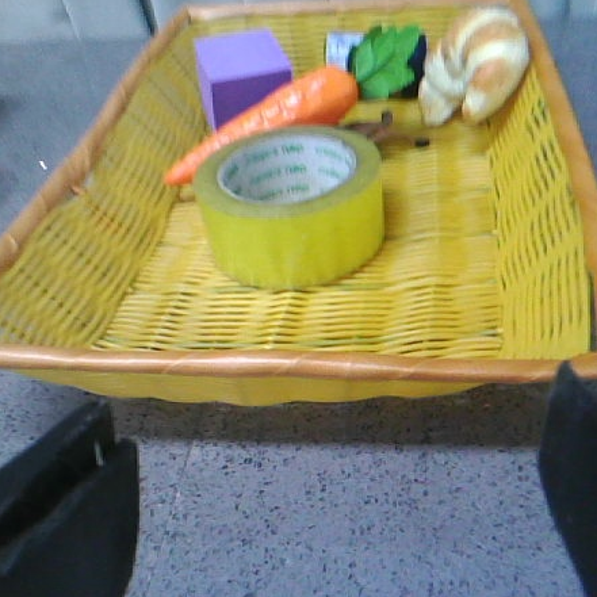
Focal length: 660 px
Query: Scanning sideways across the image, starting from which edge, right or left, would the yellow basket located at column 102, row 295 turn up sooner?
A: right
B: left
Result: B
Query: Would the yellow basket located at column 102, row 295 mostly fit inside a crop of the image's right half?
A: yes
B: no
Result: B
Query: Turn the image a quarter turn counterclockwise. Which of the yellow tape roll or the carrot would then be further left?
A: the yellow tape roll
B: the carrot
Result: B
